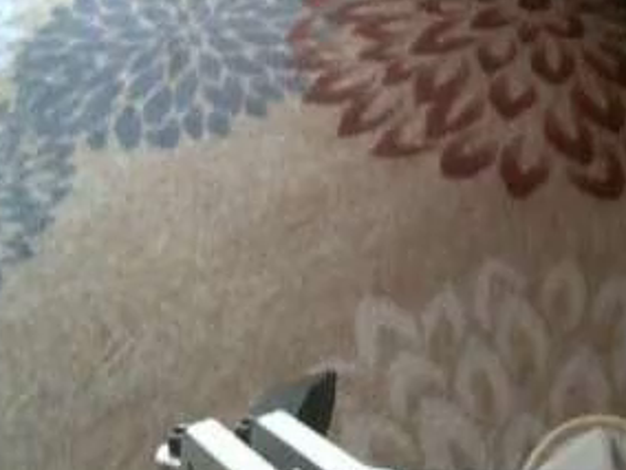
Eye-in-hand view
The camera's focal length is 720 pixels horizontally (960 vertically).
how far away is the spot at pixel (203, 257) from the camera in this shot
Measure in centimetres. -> 59.9 cm.
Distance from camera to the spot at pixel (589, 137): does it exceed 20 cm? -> Yep.
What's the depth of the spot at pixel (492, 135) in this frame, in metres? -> 0.637 m.
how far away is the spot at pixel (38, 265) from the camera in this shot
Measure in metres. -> 0.629 m.
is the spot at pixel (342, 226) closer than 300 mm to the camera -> Nope.
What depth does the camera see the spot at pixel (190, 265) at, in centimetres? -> 59.7 cm.
